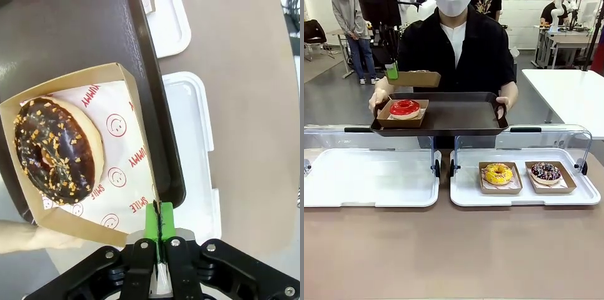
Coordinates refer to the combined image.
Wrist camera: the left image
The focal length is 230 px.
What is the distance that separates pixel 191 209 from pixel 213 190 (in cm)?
8.1

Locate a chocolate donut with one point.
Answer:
[57, 157]

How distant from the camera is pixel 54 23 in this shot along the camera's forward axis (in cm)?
25.9

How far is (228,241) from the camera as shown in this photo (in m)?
0.60

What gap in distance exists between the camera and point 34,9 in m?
0.25

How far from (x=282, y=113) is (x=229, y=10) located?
272 mm

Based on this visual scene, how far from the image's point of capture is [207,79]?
473mm

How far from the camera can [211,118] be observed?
19.62 inches

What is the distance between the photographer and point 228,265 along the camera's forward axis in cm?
8.7

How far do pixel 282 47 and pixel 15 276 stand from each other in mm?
3106

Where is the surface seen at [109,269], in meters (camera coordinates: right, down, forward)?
(-0.018, 0.055, 0.093)

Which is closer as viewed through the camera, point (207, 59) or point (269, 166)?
point (207, 59)

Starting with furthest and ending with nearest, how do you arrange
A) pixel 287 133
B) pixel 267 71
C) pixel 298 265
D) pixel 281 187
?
pixel 298 265, pixel 281 187, pixel 287 133, pixel 267 71

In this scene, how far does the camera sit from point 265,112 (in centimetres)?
48.5

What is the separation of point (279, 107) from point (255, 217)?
30.6 centimetres

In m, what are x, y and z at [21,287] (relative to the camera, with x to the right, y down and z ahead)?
(-1.603, 1.745, 2.148)

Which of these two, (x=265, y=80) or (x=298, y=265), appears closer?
(x=265, y=80)

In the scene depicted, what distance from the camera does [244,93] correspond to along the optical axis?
18.75 inches
